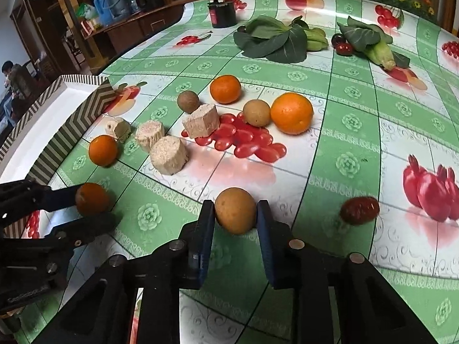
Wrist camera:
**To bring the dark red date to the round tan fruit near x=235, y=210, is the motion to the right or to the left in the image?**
left

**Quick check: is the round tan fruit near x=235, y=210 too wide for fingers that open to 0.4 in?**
yes

